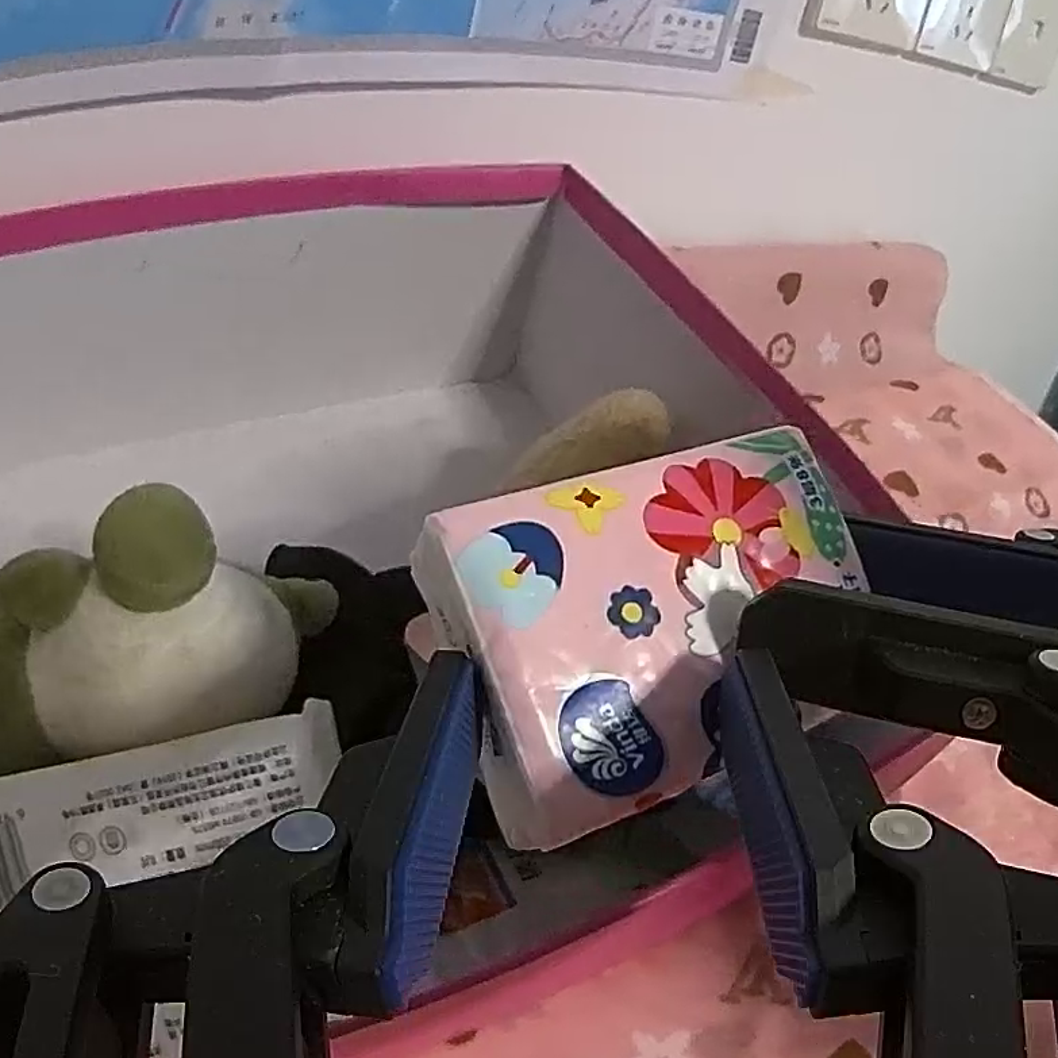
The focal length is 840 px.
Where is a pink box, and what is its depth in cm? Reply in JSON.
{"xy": [597, 597], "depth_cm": 12.0}
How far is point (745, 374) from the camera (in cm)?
23.7
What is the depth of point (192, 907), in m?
0.068
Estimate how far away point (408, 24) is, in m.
0.271
